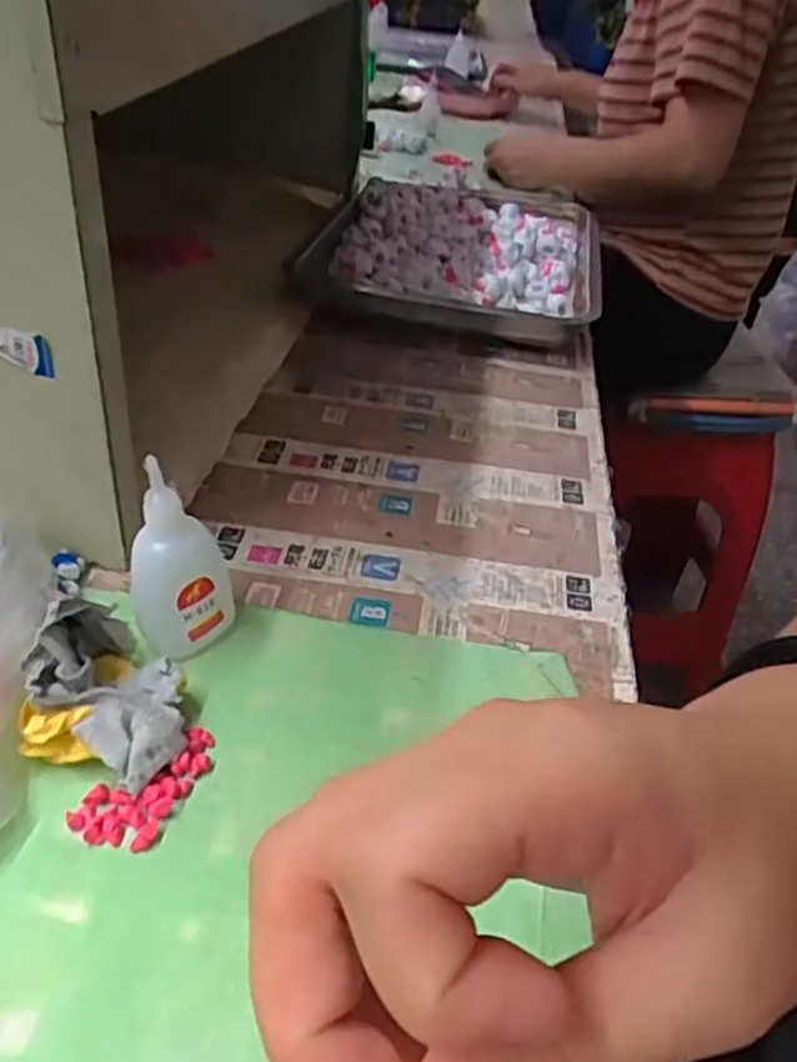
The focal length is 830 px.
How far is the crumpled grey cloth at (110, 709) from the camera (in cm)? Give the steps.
Edges: (41, 628), (179, 754)
Physical size ~ 7.7 cm
Size in the image = sqrt((179 - 41)**2 + (754 - 628)**2) = 187 px
Distance from the camera = focal length * physical size / size in the image = 830 * 7.7 / 187 = 34.2 cm
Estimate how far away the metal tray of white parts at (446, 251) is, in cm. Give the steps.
Edges: (293, 259), (600, 311)
Physical size ~ 26.8 cm
Size in the image = sqrt((600 - 293)**2 + (311 - 259)**2) = 311 px
Distance from the camera = focal length * physical size / size in the image = 830 * 26.8 / 311 = 71.5 cm
